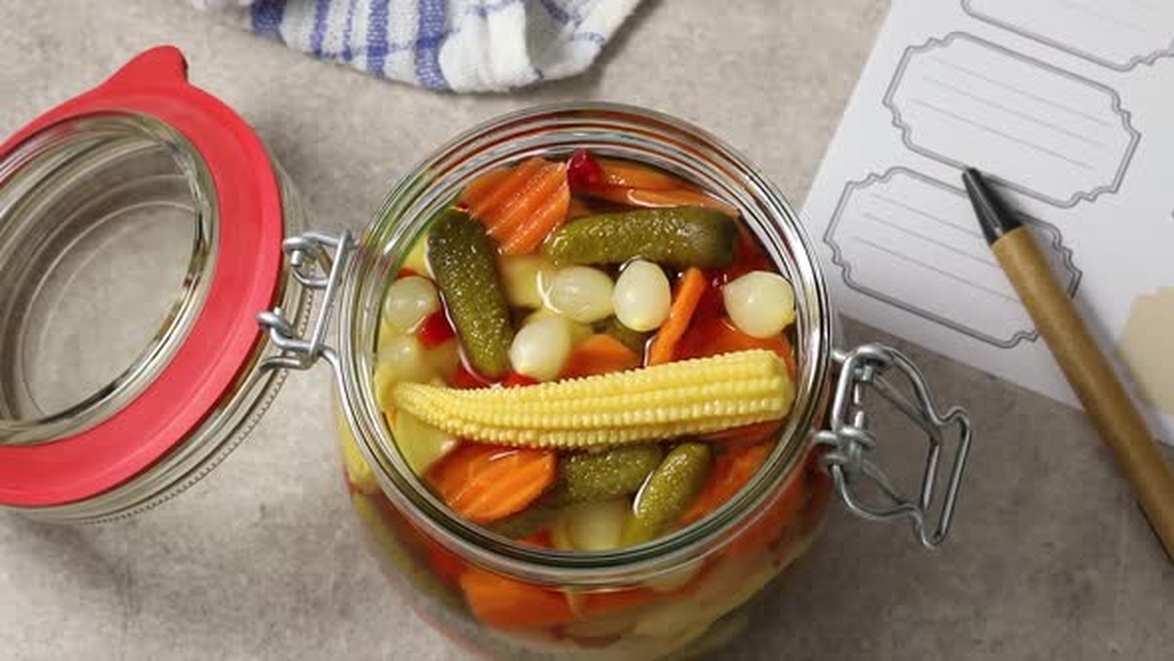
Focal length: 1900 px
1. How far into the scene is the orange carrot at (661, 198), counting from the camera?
433 mm.
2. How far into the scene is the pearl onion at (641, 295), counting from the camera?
413 mm.
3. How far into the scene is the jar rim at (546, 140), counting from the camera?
437 mm.
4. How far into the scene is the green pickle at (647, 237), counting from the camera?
419 mm.
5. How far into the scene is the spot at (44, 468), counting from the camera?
466 mm.
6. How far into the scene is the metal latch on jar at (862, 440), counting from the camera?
401 mm.
